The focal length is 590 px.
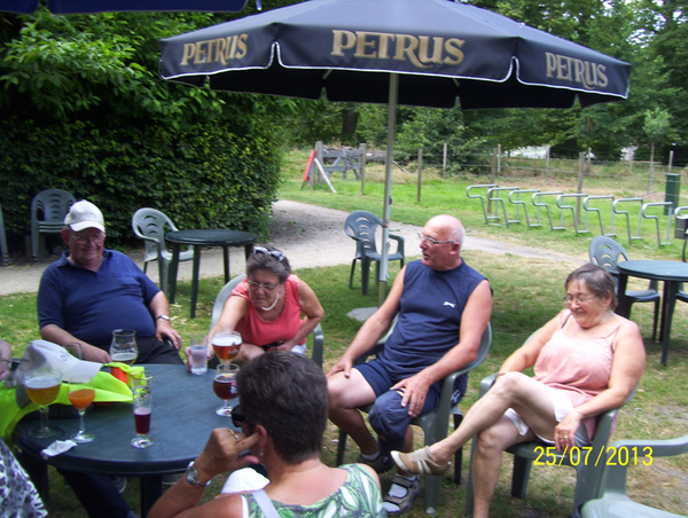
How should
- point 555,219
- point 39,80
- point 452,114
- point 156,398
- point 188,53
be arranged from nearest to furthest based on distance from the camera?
point 156,398 < point 188,53 < point 39,80 < point 555,219 < point 452,114

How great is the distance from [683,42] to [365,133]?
16.5 meters

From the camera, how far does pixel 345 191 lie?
58.0 ft

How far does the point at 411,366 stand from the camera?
2.96m

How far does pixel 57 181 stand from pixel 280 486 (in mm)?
6975

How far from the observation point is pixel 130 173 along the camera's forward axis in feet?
25.5

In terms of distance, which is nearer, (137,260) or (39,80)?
(39,80)

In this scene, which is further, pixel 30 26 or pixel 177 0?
pixel 30 26

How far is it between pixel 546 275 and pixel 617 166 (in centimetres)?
1876

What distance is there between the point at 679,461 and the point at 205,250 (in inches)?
262

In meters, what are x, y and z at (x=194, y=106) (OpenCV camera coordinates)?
(-1.96, -2.00, 7.76)

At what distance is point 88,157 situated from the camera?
24.3ft

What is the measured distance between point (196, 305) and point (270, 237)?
3863mm

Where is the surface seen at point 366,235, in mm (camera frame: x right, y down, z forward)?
(247, -260, 6547)

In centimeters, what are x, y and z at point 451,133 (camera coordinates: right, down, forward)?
(458, -537, 2533)

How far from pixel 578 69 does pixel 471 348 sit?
2155 mm

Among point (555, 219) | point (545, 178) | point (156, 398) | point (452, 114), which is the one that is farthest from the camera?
point (452, 114)

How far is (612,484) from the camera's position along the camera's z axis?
215cm

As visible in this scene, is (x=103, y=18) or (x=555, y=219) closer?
(x=103, y=18)

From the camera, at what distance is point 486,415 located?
2.48m

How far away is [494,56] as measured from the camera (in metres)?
3.41

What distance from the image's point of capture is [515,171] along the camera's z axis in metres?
21.0

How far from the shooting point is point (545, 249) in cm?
973
